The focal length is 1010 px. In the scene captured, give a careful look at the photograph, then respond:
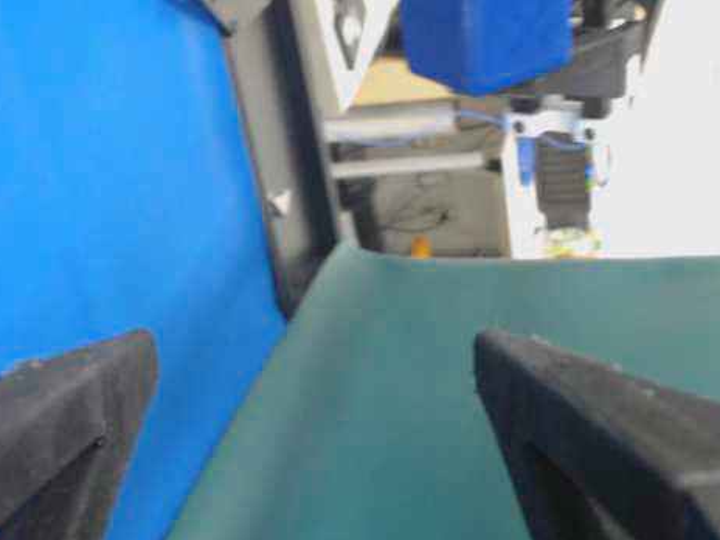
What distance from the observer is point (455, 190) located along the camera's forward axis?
335.8cm

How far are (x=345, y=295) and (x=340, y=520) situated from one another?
0.953 feet

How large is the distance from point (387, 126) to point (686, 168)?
848 mm

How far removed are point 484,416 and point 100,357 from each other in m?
0.667

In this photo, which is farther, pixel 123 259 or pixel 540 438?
pixel 123 259

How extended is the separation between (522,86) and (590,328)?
0.497m

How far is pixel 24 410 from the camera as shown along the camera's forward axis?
10.9cm

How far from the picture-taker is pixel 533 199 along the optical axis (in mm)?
2743

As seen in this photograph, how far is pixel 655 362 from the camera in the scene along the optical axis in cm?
78.4

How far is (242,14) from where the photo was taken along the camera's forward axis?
785 mm

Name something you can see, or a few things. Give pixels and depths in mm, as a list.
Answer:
- block [488,16]: 304 mm

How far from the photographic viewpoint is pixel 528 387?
5.17 inches

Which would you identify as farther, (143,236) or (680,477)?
(143,236)

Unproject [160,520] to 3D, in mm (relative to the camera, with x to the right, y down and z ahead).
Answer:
(-136, 171, 678)

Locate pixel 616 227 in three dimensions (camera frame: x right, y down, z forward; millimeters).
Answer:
(746, -123, 2962)

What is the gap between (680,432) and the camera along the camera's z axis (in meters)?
0.101

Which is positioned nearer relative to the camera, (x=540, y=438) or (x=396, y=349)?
(x=540, y=438)

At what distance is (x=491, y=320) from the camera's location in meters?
0.886
